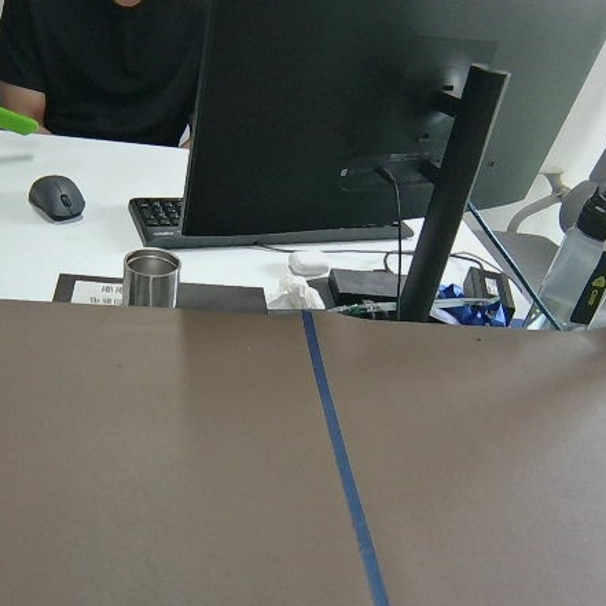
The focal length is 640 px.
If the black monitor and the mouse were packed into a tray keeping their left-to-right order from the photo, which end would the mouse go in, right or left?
left
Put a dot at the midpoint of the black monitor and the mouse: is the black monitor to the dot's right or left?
right
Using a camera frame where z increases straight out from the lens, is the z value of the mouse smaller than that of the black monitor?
no
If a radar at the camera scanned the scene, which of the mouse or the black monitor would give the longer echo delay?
the mouse
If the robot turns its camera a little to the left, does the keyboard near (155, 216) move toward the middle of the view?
yes
